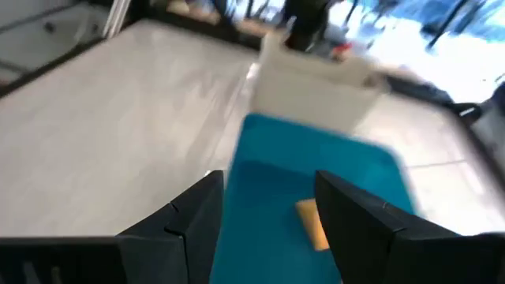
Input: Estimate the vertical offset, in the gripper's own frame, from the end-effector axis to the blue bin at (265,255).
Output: Move the gripper 13.6 centimeters down.
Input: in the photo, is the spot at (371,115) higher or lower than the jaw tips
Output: In the photo, the spot at (371,115) appears higher than the jaw tips.
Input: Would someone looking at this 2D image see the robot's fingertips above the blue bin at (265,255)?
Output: Yes.
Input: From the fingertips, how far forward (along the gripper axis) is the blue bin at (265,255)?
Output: Close to 9.7 centimeters.
